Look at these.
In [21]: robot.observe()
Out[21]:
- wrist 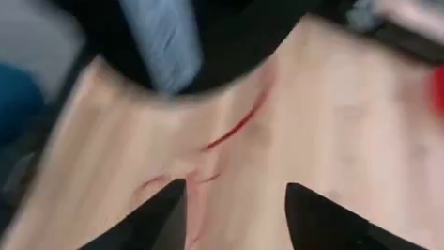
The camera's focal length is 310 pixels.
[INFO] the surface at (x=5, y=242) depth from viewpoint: 28.5 cm
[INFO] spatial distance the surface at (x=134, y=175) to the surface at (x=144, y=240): 30.7 cm
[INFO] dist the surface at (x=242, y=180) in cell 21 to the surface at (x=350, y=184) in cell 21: 17.1 cm
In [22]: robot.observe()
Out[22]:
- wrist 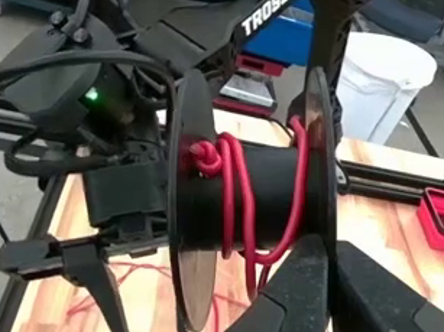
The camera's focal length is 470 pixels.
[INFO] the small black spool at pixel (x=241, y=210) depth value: 12.9 cm
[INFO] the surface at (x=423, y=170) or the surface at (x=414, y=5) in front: the surface at (x=423, y=170)
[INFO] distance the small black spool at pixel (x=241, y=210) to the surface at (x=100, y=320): 45.5 cm
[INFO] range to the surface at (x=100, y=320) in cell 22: 53.3 cm
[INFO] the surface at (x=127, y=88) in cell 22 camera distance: 34.0 cm
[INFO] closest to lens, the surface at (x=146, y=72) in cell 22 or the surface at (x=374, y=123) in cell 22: the surface at (x=146, y=72) in cell 22
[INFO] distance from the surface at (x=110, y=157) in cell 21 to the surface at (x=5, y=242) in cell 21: 13.2 cm
